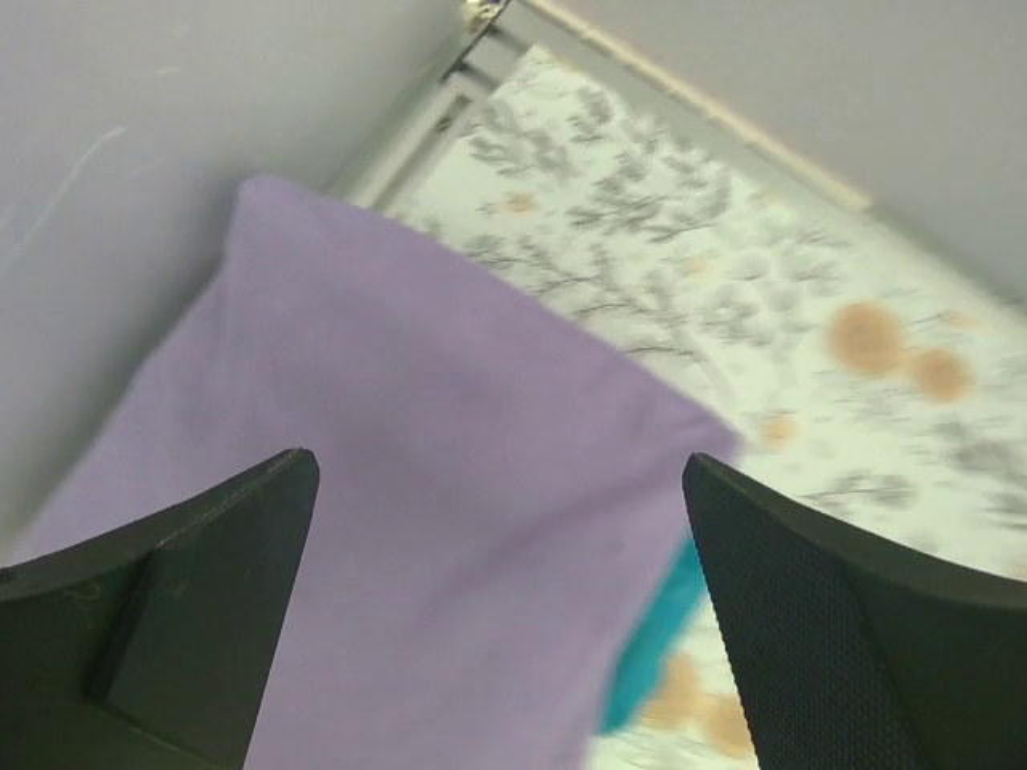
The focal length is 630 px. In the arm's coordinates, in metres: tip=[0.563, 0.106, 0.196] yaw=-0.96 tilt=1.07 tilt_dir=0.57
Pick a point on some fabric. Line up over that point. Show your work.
Fabric: at (501, 528)
Spot straight below the gripper: (478, 489)
Error right in the picture ≈ 0.010 m
Error up in the picture ≈ -0.018 m
Picture right, in the arm's axes = (cos(yaw), sin(yaw)) = (cos(-0.96), sin(-0.96)) = (0.574, -0.819)
Picture up, in the arm's axes = (-sin(yaw), cos(yaw)) = (0.819, 0.574)
Move = error right × picture right + error up × picture up = 0.010 × (0.574, -0.819) + (-0.018) × (0.819, 0.574) = (-0.009, -0.019) m
New position = tip + move = (0.563, 0.106) + (-0.009, -0.019) = (0.554, 0.087) m
Length of the move = √((-0.009)² + (-0.019)²) = 0.021 m
Lined up before the move (within 0.02 m)? 0.021 ≥ 0.02, so no
